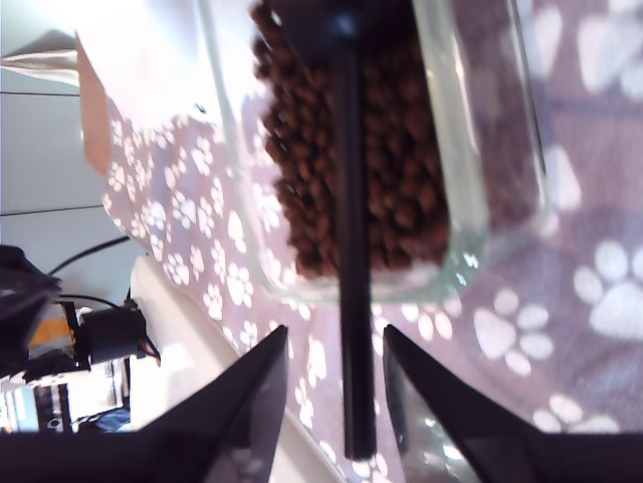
Of the two, the spot at pixel (547, 421) and the spot at pixel (191, 178), the one nearest the camera is the spot at pixel (547, 421).
Of the spot at pixel (211, 257) and the spot at pixel (368, 162), the one sitting further away is the spot at pixel (211, 257).
The distance between the lens and the spot at pixel (626, 331) is one hundred forty-three millimetres.
The distance between the lens and the spot at pixel (163, 198) is four hundred sixty-four millimetres.
The distance from the camera to the spot at pixel (102, 278) is one thousand seven hundred ninety-seven millimetres.
